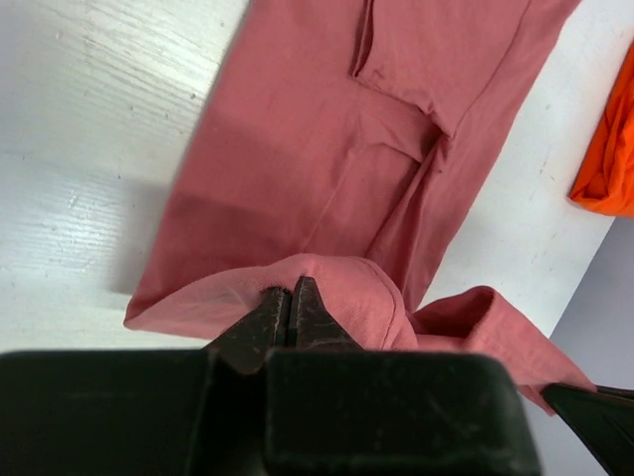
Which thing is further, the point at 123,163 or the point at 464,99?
the point at 464,99

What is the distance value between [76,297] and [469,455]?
24.8 centimetres

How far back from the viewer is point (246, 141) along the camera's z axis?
0.792ft

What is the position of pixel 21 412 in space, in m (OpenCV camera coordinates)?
(-0.024, 0.014, 0.031)

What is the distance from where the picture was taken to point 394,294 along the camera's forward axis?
20.0 cm

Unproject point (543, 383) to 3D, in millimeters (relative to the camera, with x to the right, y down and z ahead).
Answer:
(163, 104, 279)

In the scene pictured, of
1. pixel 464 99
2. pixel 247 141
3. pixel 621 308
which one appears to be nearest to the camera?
pixel 247 141

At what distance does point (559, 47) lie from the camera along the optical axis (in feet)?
1.260

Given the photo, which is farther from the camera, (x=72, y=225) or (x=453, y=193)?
(x=453, y=193)

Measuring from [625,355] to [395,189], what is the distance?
0.564 m

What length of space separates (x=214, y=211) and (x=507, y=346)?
210 millimetres

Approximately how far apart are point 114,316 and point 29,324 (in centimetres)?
4.4

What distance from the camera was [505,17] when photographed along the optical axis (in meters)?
0.318

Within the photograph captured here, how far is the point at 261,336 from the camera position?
0.088 metres

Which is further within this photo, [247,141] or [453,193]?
[453,193]

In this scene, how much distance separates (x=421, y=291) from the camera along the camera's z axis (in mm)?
378

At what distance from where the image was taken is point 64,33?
7.07 inches

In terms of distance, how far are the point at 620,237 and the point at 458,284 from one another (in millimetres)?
399

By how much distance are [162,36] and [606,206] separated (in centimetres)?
54.2

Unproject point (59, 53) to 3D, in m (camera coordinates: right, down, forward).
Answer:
(-0.122, -0.087, 0.181)

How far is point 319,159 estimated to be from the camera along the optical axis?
0.890 ft

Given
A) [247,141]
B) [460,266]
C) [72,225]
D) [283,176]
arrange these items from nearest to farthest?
[72,225] → [247,141] → [283,176] → [460,266]

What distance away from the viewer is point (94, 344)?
24.0cm
